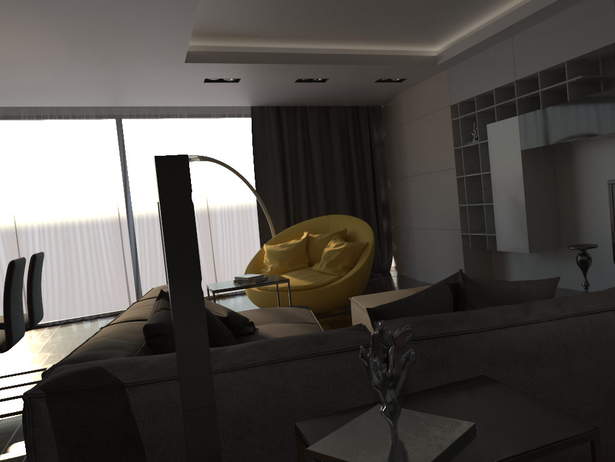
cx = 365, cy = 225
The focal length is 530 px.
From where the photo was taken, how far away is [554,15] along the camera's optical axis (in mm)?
4343

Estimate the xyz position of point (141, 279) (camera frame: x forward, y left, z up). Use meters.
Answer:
(6.77, 2.87, -0.69)

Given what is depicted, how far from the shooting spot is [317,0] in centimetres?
405

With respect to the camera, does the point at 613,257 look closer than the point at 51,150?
Yes

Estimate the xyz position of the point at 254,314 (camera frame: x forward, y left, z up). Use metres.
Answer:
(3.50, 0.74, -0.59)

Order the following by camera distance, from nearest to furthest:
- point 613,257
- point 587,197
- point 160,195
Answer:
1. point 160,195
2. point 613,257
3. point 587,197

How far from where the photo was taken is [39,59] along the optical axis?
425 centimetres

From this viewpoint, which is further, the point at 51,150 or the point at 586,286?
the point at 51,150

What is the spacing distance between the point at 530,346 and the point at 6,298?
3.20m

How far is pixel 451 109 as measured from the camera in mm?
5920

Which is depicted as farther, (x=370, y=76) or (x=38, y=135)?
(x=38, y=135)

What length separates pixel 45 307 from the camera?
6252mm

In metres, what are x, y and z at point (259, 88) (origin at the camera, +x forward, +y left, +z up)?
(5.97, 1.20, 1.55)

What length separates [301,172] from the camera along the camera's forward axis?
24.2 feet

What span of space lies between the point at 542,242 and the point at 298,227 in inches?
108

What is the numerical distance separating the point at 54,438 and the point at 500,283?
1.60 m

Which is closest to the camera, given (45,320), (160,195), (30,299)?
(160,195)

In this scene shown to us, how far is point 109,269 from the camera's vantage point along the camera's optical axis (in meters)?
6.54

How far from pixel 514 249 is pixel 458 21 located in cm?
221

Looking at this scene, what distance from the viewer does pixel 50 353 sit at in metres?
4.89

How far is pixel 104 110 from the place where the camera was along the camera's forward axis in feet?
21.5

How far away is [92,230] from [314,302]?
10.6 ft

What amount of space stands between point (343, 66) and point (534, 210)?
2362 millimetres
